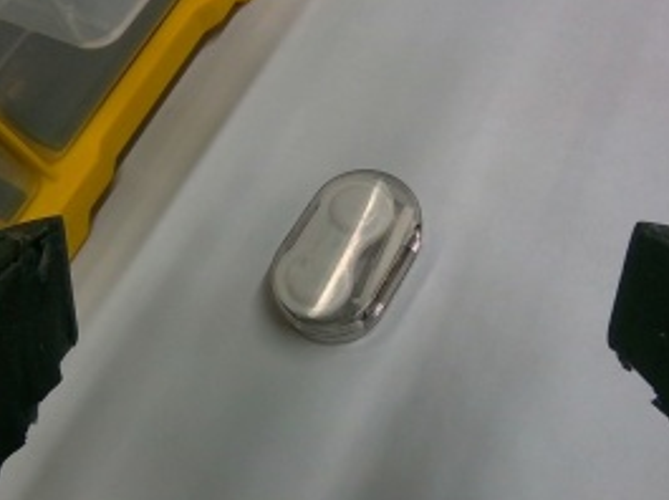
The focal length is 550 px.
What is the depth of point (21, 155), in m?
0.20
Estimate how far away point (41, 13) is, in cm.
10.6
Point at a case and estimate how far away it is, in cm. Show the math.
Pixel: (344, 256)
Opposite edges: (301, 331), (393, 178)
Size in the image = √((393 − 301)² + (331 − 178)²) = 179 px
Real size ≈ 6.3 cm
Distance from the camera = focal length × real size / size in the image = 550 × 6.3 / 179 = 19.4 cm
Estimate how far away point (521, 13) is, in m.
0.24
